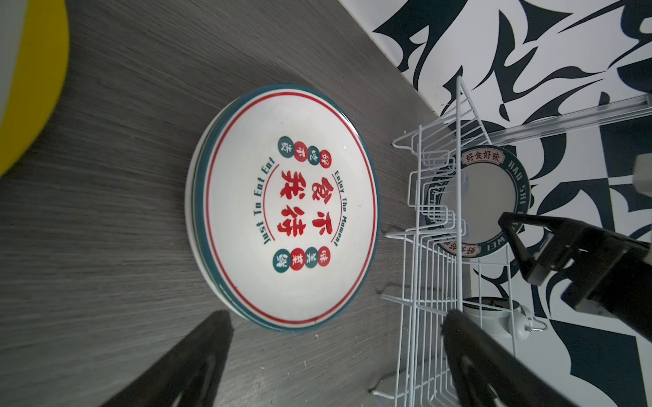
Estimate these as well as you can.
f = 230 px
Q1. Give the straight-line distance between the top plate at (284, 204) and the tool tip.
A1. approx. 129 millimeters

